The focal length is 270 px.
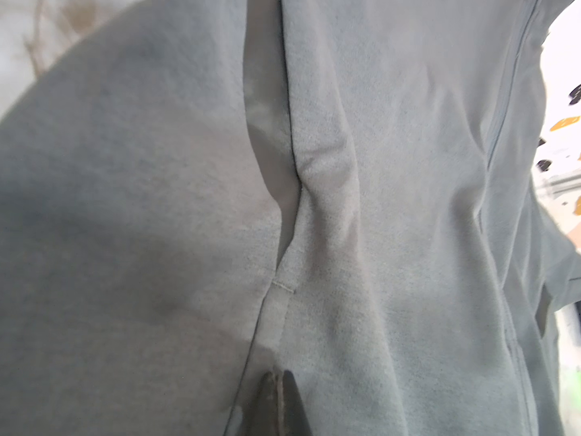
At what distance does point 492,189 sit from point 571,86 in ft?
1.293

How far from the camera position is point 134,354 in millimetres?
74

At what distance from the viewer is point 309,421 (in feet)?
0.325

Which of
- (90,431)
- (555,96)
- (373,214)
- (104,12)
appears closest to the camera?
(90,431)

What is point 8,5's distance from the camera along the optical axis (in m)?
0.076

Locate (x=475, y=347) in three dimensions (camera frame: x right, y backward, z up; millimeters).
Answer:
(104, -156, -69)

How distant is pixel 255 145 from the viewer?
11.0cm

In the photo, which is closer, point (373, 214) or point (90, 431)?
point (90, 431)

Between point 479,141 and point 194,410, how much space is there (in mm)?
253

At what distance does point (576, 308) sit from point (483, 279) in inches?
21.41

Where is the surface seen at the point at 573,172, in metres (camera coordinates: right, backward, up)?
(0.615, -0.637, 0.091)

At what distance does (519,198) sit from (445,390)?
0.192 meters

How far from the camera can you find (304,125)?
11.9 centimetres

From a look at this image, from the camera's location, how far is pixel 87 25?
8.9 centimetres

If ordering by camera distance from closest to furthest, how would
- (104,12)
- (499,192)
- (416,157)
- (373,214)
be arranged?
1. (104,12)
2. (373,214)
3. (416,157)
4. (499,192)

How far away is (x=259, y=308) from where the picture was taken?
0.099 m

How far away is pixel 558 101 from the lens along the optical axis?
1.628 feet

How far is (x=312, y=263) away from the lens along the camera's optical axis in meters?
0.113

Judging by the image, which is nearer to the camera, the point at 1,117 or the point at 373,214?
the point at 1,117

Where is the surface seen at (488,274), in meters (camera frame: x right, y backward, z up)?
(0.125, -0.177, -0.034)

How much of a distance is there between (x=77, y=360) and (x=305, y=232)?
8.4 centimetres

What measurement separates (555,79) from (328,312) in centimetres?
58.2

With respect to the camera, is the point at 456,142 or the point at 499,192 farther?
the point at 499,192
